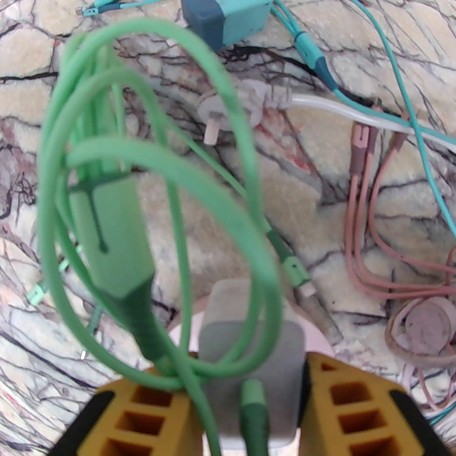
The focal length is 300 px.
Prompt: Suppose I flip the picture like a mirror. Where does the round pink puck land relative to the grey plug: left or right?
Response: left

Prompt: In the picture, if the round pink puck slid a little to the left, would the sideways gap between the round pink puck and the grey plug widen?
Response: no

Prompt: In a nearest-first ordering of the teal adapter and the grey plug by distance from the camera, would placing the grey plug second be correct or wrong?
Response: wrong

